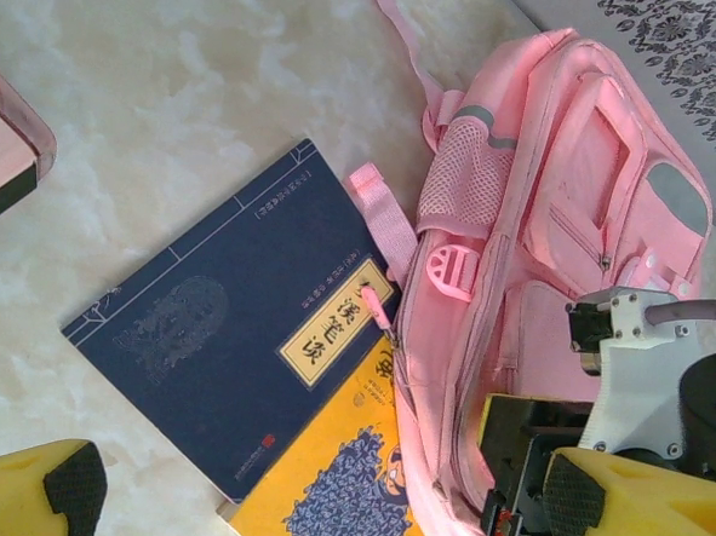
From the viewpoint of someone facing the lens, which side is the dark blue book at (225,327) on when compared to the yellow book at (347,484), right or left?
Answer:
right
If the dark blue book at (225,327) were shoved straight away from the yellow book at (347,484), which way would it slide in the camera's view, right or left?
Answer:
left
